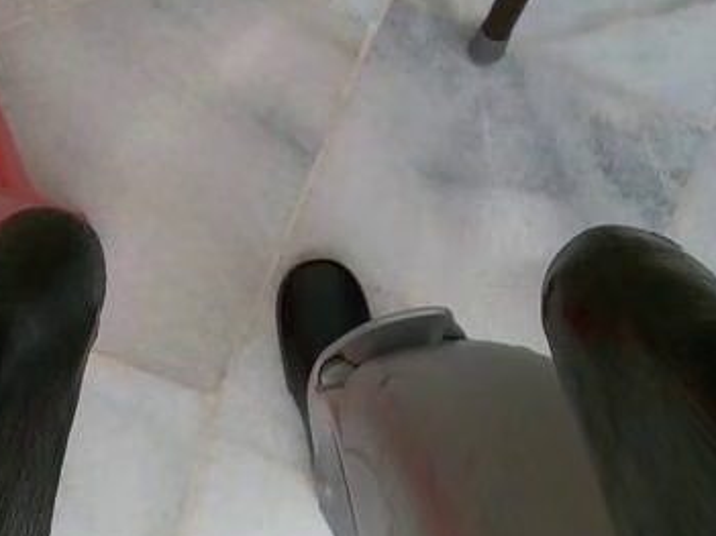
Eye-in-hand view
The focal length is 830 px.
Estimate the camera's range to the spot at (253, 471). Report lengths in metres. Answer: About 0.631 m.
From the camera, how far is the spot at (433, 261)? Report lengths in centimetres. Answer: About 65.2 cm.
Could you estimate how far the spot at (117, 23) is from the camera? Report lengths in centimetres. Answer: About 61.1 cm.
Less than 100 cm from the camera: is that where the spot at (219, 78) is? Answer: Yes.
